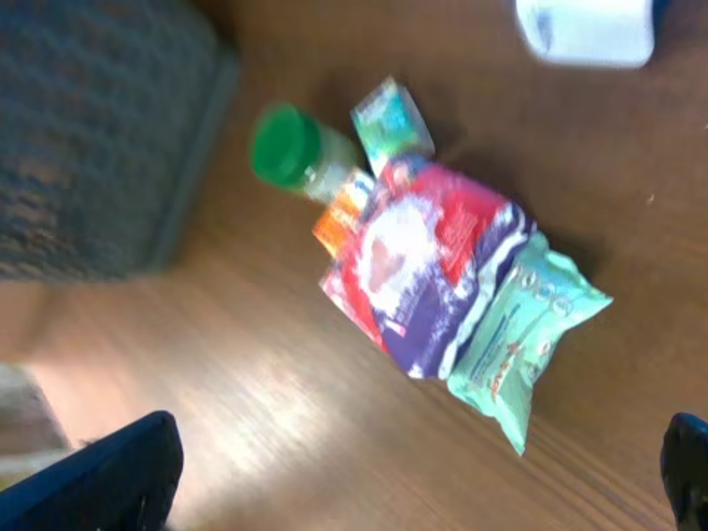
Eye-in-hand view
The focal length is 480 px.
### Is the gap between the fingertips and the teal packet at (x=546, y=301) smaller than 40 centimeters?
Yes

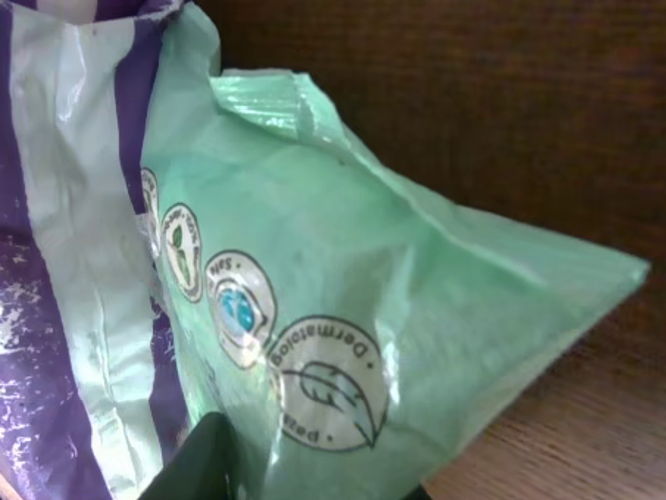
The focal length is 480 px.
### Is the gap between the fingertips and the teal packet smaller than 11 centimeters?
Yes

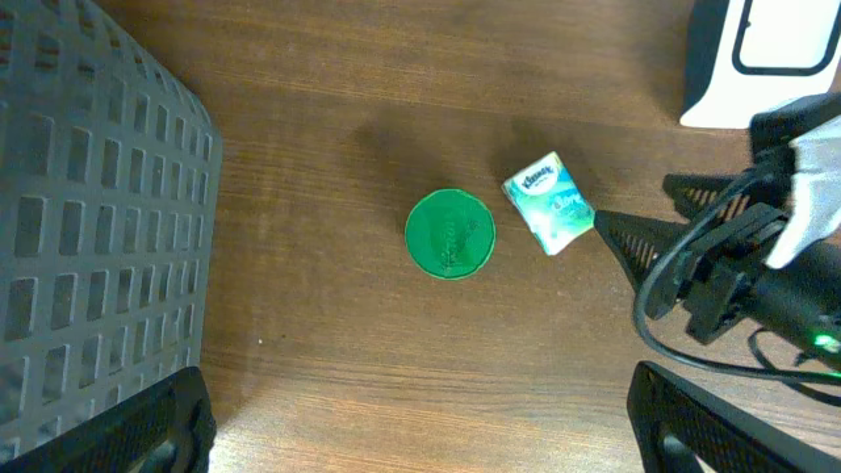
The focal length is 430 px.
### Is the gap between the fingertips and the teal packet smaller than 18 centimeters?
No

